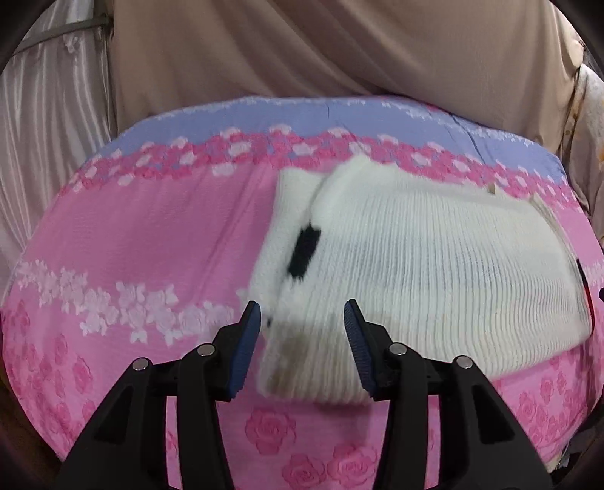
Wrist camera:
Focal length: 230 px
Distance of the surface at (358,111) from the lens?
39.6 centimeters.
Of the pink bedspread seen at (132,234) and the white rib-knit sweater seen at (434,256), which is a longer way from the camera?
The pink bedspread.
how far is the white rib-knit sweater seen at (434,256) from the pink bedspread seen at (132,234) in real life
31.1 centimeters.
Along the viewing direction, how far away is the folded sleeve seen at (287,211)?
19.5 centimeters.
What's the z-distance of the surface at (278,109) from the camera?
39.2 centimeters.
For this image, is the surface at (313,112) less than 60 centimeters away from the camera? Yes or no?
Yes.
